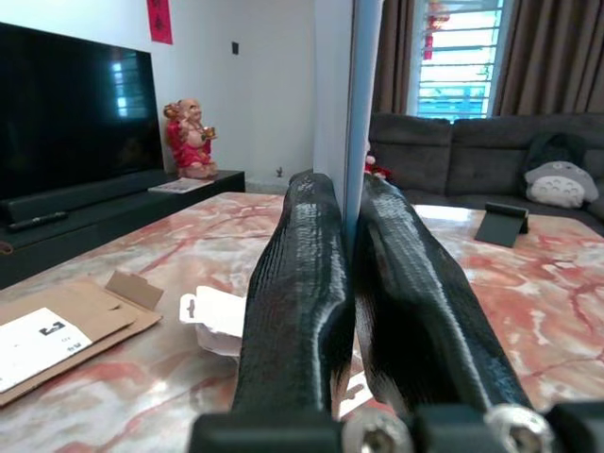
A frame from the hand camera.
**How much distance lies between pixel (489,239) and pixel (579,392), point to point? I need it in centimetres. Format: JSON**
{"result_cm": 37.7}

**In terms of depth, which comes first from the camera: pixel (114,418) or pixel (459,248)? Format: JSON**
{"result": "pixel (114,418)"}

**need distance pixel (346,48) to pixel (459,248)
I need it in centimetres. Format: JSON**
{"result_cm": 64.3}

